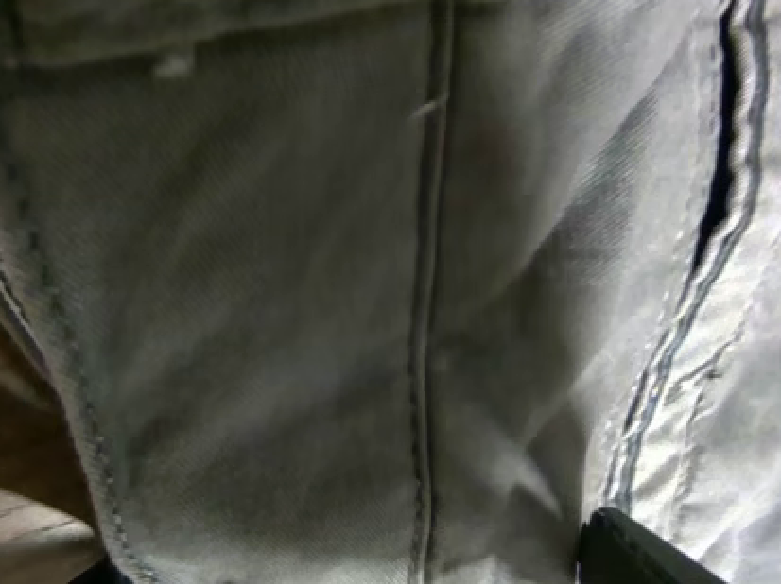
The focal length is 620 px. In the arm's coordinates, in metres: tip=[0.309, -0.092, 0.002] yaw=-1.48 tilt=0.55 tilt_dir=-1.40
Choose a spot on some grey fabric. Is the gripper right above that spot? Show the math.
Grey fabric: pixel (405, 267)
Spot straight below the gripper: (384, 541)
Offset right in the picture ≈ 0.002 m
Offset up in the picture ≈ 0.045 m
Picture right, in the arm's axes = (cos(yaw), sin(yaw)) = (cos(-1.48), sin(-1.48)) = (0.091, -0.996)
Picture up, in the arm's axes = (-sin(yaw), cos(yaw)) = (0.996, 0.091)
Move = offset right × picture right + offset up × picture up = 0.002 × (0.091, -0.996) + 0.045 × (0.996, 0.091) = (0.045, 0.002) m
Target = tip + move = (0.309, -0.092) + (0.045, 0.002) = (0.354, -0.090) m
Length of the move = √(0.045² + 0.002²) = 0.045 m
Lined up (within 0.02 m)? 0.045 ≥ 0.02, so no
